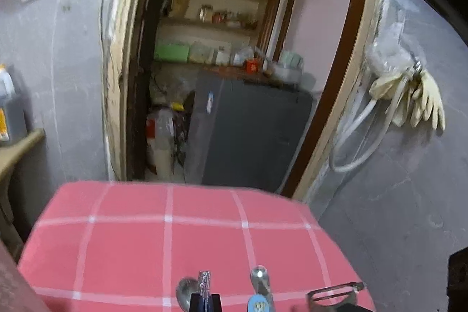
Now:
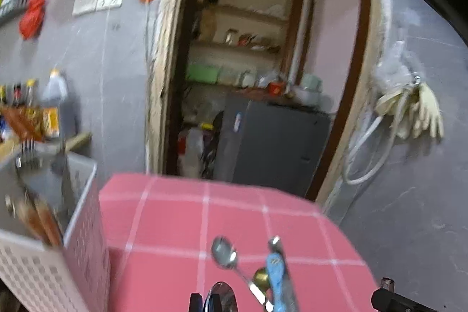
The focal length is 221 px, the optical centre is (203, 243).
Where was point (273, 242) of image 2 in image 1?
[256, 275]
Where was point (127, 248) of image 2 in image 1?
[75, 297]
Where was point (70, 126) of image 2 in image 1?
[20, 126]
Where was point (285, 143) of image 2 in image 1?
[263, 124]
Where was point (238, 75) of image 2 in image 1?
[211, 52]
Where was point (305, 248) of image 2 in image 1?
[296, 277]
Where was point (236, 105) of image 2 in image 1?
[208, 84]
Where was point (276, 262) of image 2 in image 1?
[262, 306]
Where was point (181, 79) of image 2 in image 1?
[148, 58]
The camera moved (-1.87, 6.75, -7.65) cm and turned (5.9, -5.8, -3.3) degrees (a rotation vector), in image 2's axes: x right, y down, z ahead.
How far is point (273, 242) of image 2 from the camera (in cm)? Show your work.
Match in image 1: (256, 275)
Lens distortion: small
Without the rotation = (256, 275) rotated by (-5.9, 5.8, 3.3) degrees = (279, 304)
Disparity in y = 304 − 242 = 62 px
Pixels from centre = 304 − 243 = 61 px
Depth = (focal length × move down − pixels from centre × move ahead) / disparity = (221 × 6.75 − 61 × (-7.65)) / 62 = (1491.75 − (-466.65)) / 62 = 1958.4 / 62 = 31.6 cm
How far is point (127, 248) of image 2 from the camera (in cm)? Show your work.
Match in image 1: (75, 297)
Lens distortion: too large to triangulate
Estimated depth ≈ 29.3 cm
